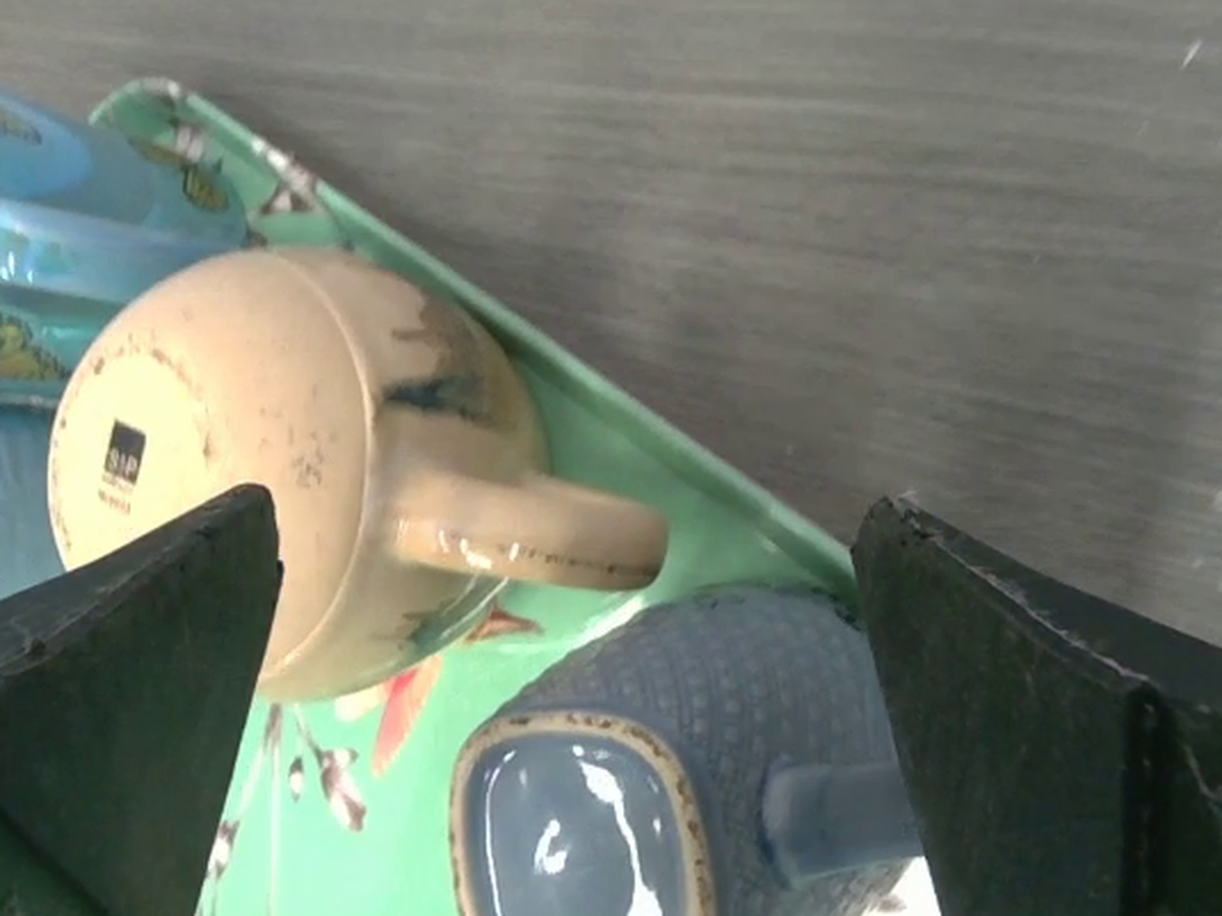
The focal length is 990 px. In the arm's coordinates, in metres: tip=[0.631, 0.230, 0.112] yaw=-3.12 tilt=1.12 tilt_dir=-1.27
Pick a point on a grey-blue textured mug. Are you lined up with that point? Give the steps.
Grey-blue textured mug: at (770, 713)
Spot straight below the gripper: (748, 528)
Gap right in the picture ≈ 0.025 m
Gap up in the picture ≈ -0.031 m
Picture right, in the arm's axes = (cos(yaw), sin(yaw)) = (cos(-3.12), sin(-3.12)) = (-1.000, -0.022)
Picture up, in the arm's axes = (-sin(yaw), cos(yaw)) = (0.022, -1.000)
Move = gap right · picture right + gap up · picture up = 0.025 · (-1.000, -0.022) + (-0.031) · (0.022, -1.000) = (-0.026, 0.030) m
New position = tip + move = (0.631, 0.230) + (-0.026, 0.030) = (0.605, 0.260) m
Length of the move = √((-0.026)² + 0.030²) = 0.040 m
Lined up (within 0.02 m)? 0.040 ≥ 0.02, so no
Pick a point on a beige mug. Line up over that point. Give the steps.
Beige mug: at (291, 439)
Spot straight below the gripper: (748, 528)
Gap right in the picture ≈ -0.059 m
Gap up in the picture ≈ 0.014 m
Picture right, in the arm's axes = (cos(yaw), sin(yaw)) = (cos(-3.12), sin(-3.12)) = (-1.000, -0.022)
Picture up, in the arm's axes = (-sin(yaw), cos(yaw)) = (0.022, -1.000)
Move = gap right · picture right + gap up · picture up = -0.059 · (-1.000, -0.022) + 0.014 · (0.022, -1.000) = (0.059, -0.013) m
New position = tip + move = (0.631, 0.230) + (0.059, -0.013) = (0.690, 0.217) m
Length of the move = √(0.059² + (-0.013)²) = 0.060 m
Lined up already (within 0.02 m)? 0.060 ≥ 0.02, so no
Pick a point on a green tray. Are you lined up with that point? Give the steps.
Green tray: at (382, 816)
Spot straight below the gripper: (748, 528)
Gap right in the picture ≈ -0.110 m
Gap up in the picture ≈ -0.076 m
Picture right, in the arm's axes = (cos(yaw), sin(yaw)) = (cos(-3.12), sin(-3.12)) = (-1.000, -0.022)
Picture up, in the arm's axes = (-sin(yaw), cos(yaw)) = (0.022, -1.000)
Move = gap right · picture right + gap up · picture up = -0.110 · (-1.000, -0.022) + (-0.076) · (0.022, -1.000) = (0.108, 0.078) m
New position = tip + move = (0.631, 0.230) + (0.108, 0.078) = (0.739, 0.308) m
Length of the move = √(0.108² + 0.078²) = 0.133 m
Lined up (within 0.02 m)? 0.133 ≥ 0.02, so no
